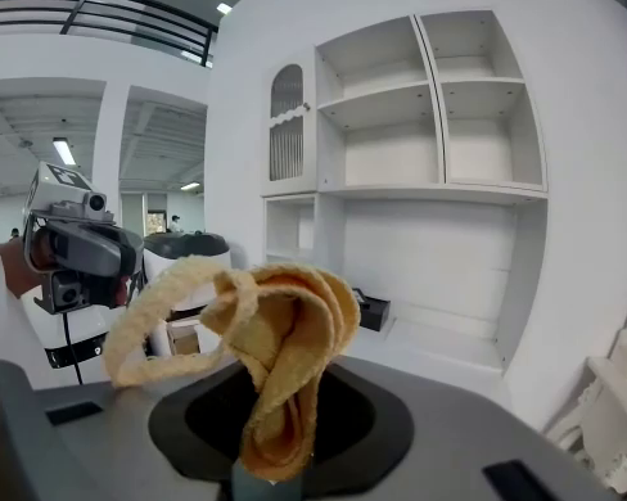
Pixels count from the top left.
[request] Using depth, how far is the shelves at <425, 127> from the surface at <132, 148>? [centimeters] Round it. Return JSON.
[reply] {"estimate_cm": 365}
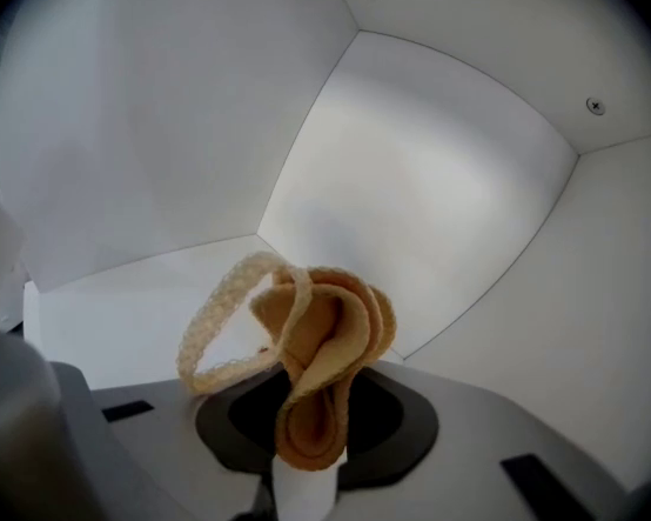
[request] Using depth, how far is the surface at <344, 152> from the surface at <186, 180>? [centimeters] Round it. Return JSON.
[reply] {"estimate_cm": 15}
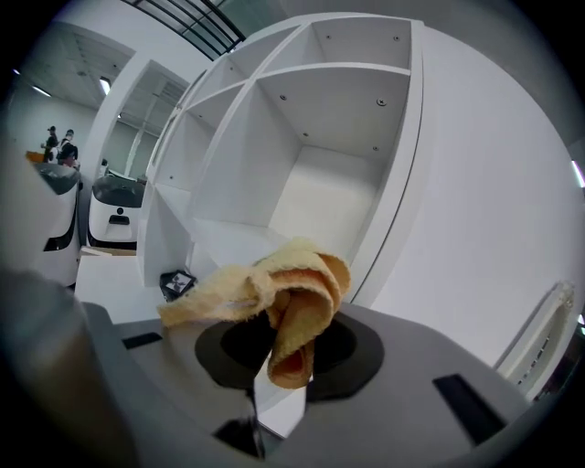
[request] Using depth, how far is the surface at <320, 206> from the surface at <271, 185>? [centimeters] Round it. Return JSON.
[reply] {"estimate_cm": 14}
